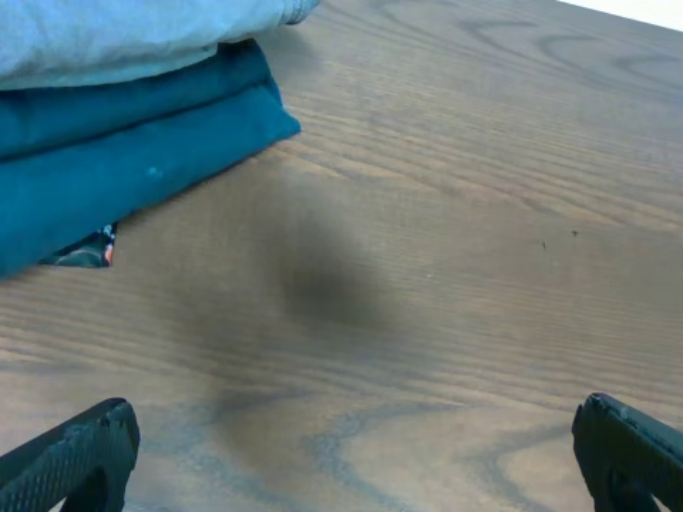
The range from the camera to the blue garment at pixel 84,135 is 280 millimetres.
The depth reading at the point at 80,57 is 226 millimetres.
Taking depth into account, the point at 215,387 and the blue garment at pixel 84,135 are 174 millimetres apart.
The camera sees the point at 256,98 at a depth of 373 millimetres.
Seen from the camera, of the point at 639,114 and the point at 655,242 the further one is the point at 639,114.
